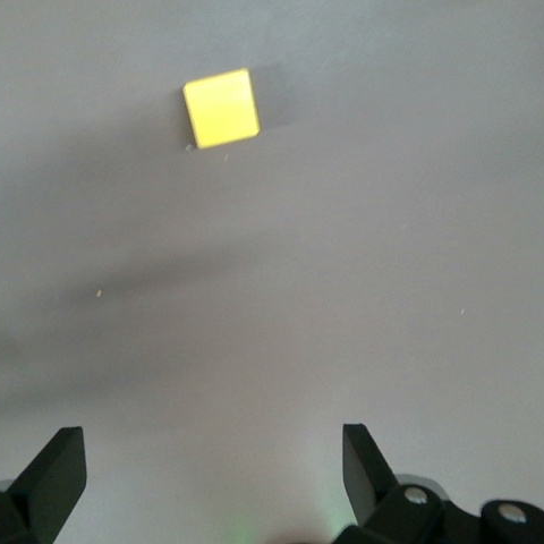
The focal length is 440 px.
Depth-wise, along the approach, the yellow block lies in front of the fingers by 20.1 cm.
Measured in the wrist cam image, the yellow block's vertical distance from the end effector's aim line is 17.2 cm up.
